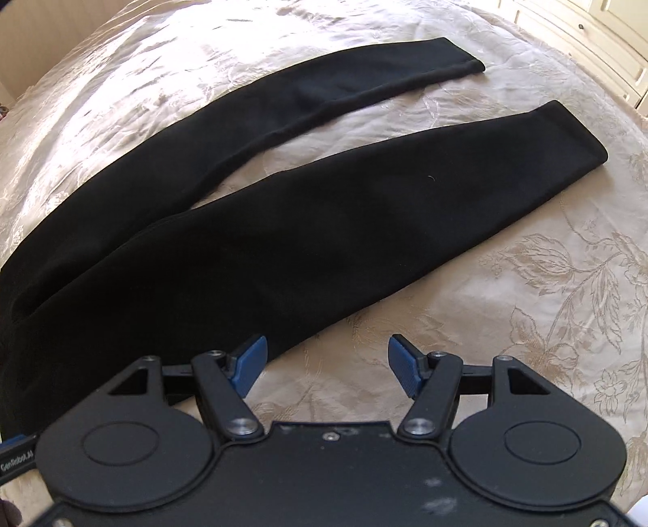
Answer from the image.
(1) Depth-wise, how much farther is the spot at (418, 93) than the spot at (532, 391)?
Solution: 22.4cm.
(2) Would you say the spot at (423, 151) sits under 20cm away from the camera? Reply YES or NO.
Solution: NO.
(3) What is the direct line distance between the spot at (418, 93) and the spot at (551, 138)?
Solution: 15.9cm.
